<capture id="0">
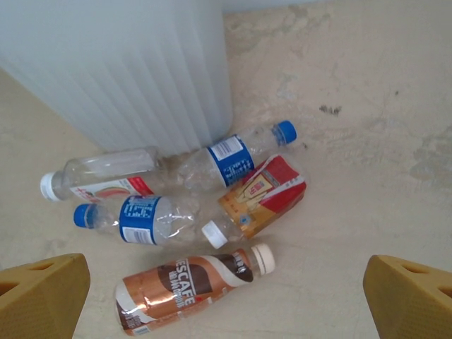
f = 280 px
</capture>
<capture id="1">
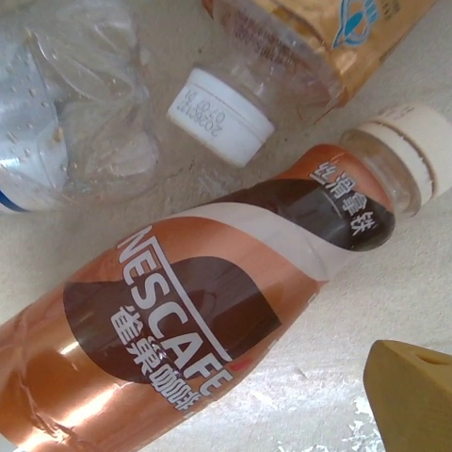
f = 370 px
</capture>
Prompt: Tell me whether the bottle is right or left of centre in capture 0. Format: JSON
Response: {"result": "left"}

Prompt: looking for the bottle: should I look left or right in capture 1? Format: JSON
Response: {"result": "left"}

